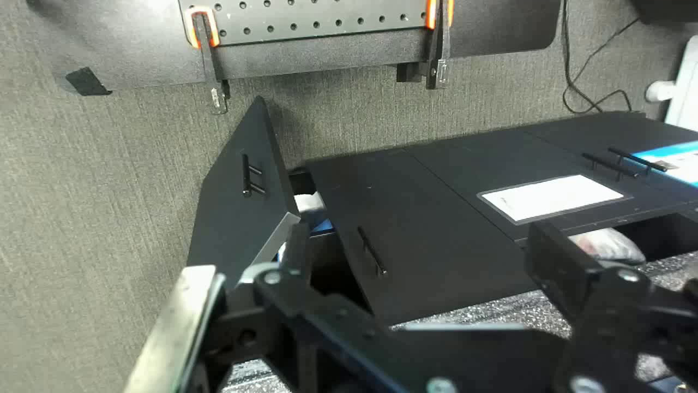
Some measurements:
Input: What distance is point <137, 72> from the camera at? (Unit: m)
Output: ~0.435 m.
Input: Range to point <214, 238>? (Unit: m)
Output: ~0.728 m.
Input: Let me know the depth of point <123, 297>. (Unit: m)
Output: ~1.391 m.
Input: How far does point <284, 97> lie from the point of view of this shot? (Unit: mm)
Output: ~1254 mm.
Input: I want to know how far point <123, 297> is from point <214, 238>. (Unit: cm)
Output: ~89.7 cm.
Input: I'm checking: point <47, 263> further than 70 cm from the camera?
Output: Yes.
